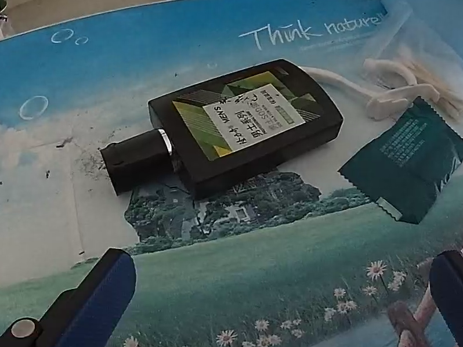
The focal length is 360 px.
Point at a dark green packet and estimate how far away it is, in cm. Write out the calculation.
Location: (407, 162)
Opposite edges: (380, 134), (439, 193)
Span in pixels = √((439 − 380)² + (193 − 134)²) = 83 px
Real span ≈ 4.8 cm
Distance = focal length × real span / span in pixels = 360 × 4.8 / 83 = 20.8 cm
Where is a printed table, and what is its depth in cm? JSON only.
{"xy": [221, 313], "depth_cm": 13.4}
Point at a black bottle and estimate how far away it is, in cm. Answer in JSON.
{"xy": [245, 125], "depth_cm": 17.1}
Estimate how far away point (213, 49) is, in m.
0.242
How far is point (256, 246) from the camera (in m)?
0.156
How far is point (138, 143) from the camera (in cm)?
15.2
